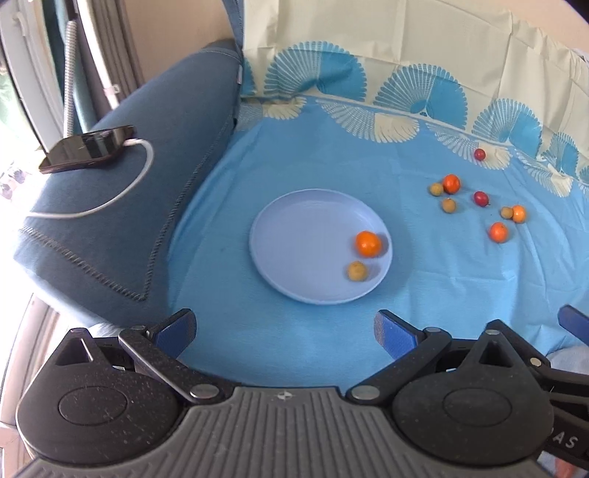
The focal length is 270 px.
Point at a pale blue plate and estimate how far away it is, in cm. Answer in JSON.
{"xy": [303, 236], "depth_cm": 39.5}
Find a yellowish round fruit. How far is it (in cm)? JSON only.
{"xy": [356, 269], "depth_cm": 34.7}
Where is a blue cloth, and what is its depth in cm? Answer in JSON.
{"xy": [448, 278], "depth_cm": 35.9}
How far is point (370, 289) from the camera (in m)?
0.33
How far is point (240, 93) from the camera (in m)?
0.60
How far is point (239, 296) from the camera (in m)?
0.35
